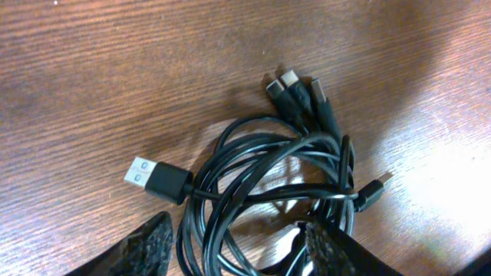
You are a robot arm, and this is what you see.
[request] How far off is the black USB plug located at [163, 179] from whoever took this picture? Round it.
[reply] Measured from the camera, the black USB plug located at [163, 179] is 4 in away.
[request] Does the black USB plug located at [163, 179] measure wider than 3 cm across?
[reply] no
